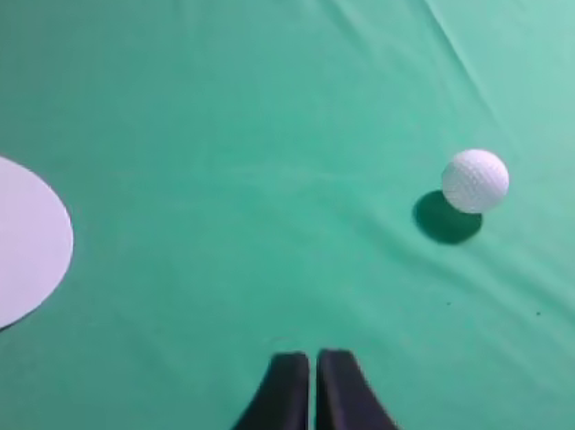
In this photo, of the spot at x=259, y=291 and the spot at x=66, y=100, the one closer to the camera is the spot at x=259, y=291.
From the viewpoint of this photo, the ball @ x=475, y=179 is 39.5 cm away.
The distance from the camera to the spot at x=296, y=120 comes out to 45.3 cm.
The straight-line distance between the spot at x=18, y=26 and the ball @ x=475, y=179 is 31.4 cm.
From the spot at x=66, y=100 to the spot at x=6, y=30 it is 8.0 cm.
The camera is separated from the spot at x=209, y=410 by 29.9 cm.
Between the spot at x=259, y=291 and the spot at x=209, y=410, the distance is 7.1 cm.
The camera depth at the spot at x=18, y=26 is 46.1 cm.
